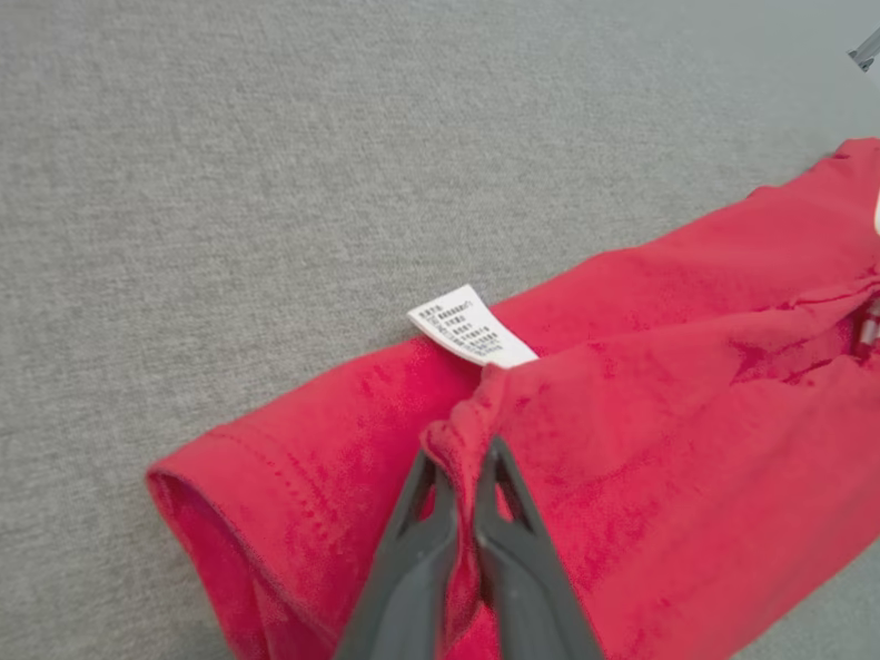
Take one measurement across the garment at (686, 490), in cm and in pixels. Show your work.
Actual size ≈ 12.9 cm
Opposite edges: (585, 261), (752, 640)
Size in pixels = √((752 - 585)² + (640 - 261)²) = 414 px
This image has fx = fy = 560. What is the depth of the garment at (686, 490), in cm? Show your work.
Distance = focal length · actual size / size in pixels = 560 · 12.9 / 414 = 17.4 cm
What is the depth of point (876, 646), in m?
0.209
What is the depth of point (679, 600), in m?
0.152
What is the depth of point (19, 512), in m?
0.106
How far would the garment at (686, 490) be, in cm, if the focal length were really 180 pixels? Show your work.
Distance = focal length · actual size / size in pixels = 180 · 12.9 / 414 = 5.6 cm
